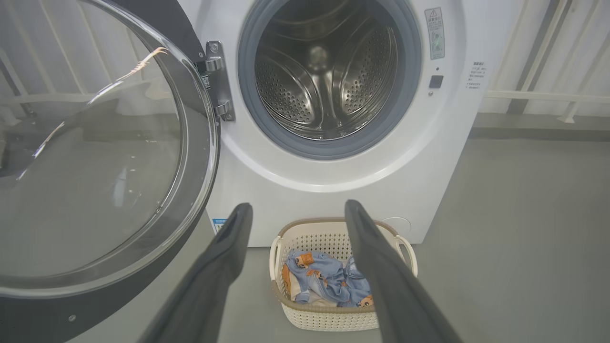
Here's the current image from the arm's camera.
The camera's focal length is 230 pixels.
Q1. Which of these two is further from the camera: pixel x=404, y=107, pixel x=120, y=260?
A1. Pixel x=404, y=107.

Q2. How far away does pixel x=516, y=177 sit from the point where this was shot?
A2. 93.5 cm.

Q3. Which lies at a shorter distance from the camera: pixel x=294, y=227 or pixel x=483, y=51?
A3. Pixel x=483, y=51.

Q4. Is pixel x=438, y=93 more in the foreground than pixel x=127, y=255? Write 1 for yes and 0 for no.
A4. 0

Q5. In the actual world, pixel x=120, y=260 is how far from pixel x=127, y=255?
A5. 0.9 cm.

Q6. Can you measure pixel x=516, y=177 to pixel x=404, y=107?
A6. 85.8 cm.

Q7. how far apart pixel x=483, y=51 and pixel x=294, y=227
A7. 49.9 cm.

